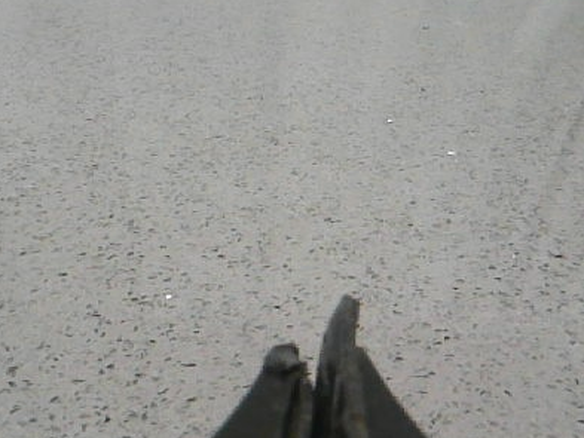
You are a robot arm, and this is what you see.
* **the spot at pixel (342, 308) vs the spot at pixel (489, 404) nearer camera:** the spot at pixel (342, 308)
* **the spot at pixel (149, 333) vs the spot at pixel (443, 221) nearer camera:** the spot at pixel (149, 333)
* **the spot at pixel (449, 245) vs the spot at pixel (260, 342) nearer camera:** the spot at pixel (260, 342)
